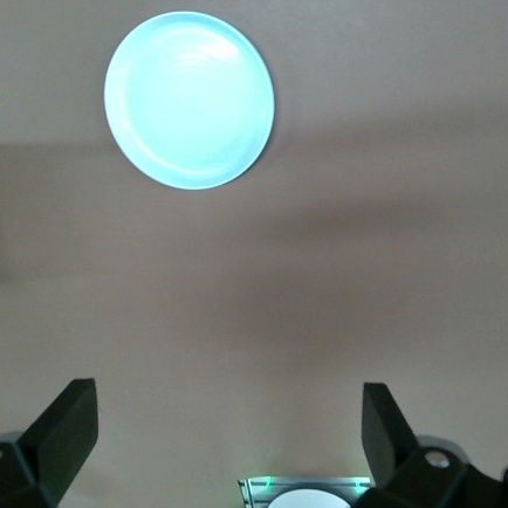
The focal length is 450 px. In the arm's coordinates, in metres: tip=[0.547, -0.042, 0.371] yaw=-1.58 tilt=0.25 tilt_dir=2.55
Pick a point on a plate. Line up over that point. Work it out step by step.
Plate: pixel (189, 93)
Spot straight below the gripper: (297, 176)
Gap right in the image: about -0.120 m
Gap up in the image: about 0.092 m
Image right, in the arm's axes = (cos(yaw), sin(yaw)) = (cos(-1.58), sin(-1.58)) = (-0.009, -1.000)
Image up, in the arm's axes = (-sin(yaw), cos(yaw)) = (1.000, -0.009)
Move = gap right * image right + gap up * image up = -0.120 * (-0.009, -1.000) + 0.092 * (1.000, -0.009) = (0.093, 0.119) m
Goal = tip + move = (0.547, -0.042) + (0.093, 0.119) = (0.640, 0.077) m
Distance to move = sqrt(0.093^2 + 0.119^2) = 0.151 m
Already lined up (within 0.02 m)? 0.151 >= 0.02, so no
